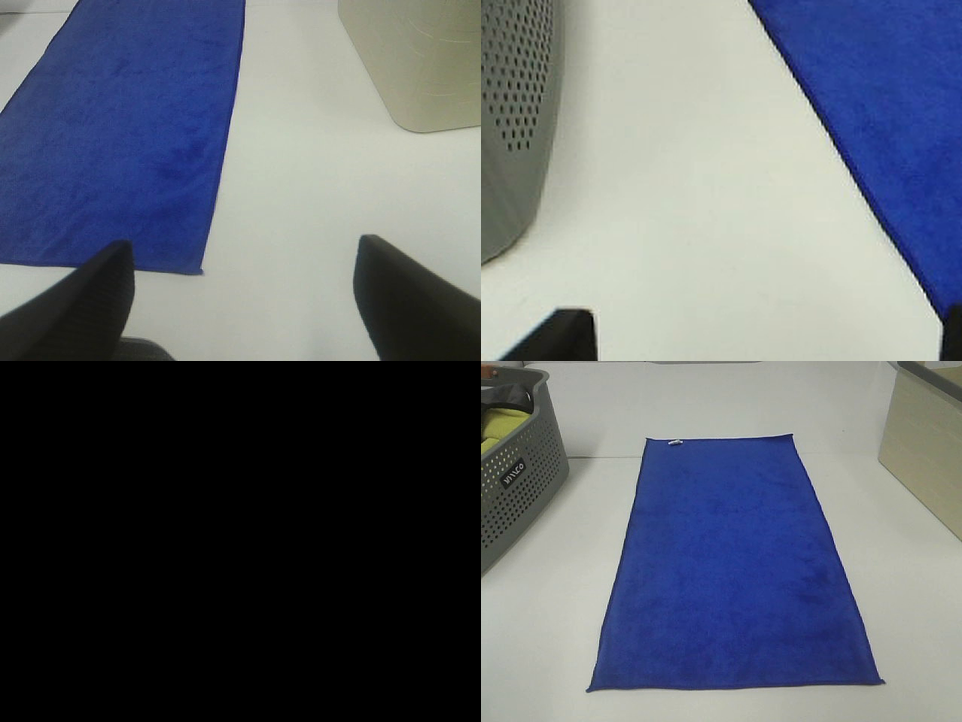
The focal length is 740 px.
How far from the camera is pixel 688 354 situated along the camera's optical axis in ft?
1.322

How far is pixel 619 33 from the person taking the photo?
1.930 ft

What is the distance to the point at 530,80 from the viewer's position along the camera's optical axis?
1.574 ft

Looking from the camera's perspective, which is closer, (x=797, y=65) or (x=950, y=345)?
(x=950, y=345)

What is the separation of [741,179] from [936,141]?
0.426 feet

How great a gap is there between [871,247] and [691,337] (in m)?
0.116

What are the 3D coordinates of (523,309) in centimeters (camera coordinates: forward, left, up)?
(43.6, 11.3, -7.4)

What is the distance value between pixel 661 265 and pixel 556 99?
16.8 cm

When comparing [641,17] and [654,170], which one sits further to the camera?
[641,17]

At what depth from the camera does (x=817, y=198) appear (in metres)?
0.458

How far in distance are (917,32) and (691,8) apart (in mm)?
181

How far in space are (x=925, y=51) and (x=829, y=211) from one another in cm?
15.9

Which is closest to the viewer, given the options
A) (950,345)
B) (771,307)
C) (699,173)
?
(950,345)

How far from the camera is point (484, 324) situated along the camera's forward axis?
0.432 metres

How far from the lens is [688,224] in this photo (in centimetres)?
45.9

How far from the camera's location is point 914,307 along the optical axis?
40.2 cm

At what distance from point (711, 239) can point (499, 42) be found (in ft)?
0.543

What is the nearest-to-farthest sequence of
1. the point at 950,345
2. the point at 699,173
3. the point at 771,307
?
the point at 950,345 → the point at 771,307 → the point at 699,173

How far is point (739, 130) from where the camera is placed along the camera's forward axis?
19.81 inches

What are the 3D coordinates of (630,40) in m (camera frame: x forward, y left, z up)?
(0.581, 0.071, 0.110)

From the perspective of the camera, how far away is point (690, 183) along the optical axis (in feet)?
1.575

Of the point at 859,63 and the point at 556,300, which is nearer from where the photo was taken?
the point at 556,300

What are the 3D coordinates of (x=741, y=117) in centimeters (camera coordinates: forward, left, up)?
(51.1, -1.4, 4.4)
